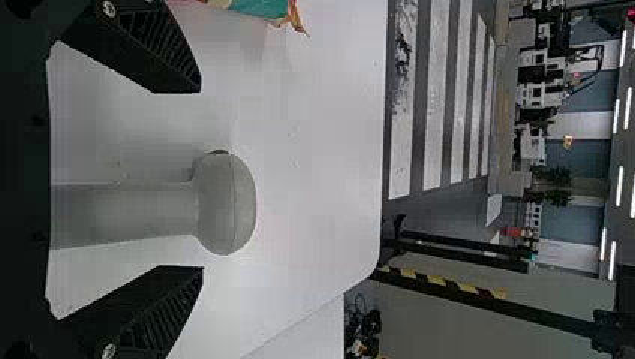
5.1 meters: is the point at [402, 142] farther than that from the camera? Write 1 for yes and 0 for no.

0

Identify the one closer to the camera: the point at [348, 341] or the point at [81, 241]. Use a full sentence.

For the point at [348, 341] versus the point at [81, 241], closer to the camera is the point at [81, 241].

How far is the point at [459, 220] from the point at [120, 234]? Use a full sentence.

The actual distance between the point at [459, 220] and the point at [120, 234] is close to 4.49 meters.

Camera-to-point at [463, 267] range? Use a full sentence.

Looking through the camera, the point at [463, 267] is about 2.37 meters away.

